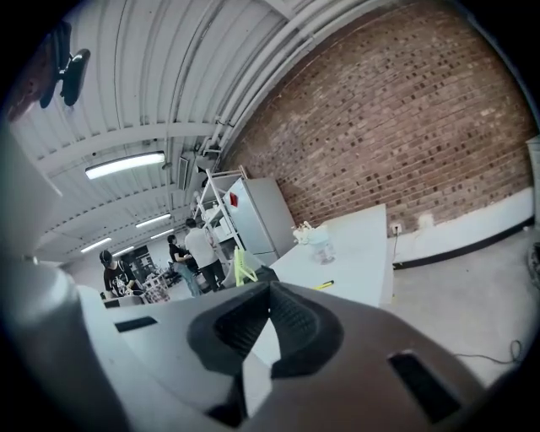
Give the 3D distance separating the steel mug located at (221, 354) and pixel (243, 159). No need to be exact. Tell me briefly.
I can't answer that: there isn't a steel mug in the photo.

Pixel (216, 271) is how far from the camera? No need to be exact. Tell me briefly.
2.1 m or so.

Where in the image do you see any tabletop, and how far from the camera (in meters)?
(359, 241), 0.5 m

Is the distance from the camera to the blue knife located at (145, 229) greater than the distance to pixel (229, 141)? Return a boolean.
There isn't a blue knife in this view.

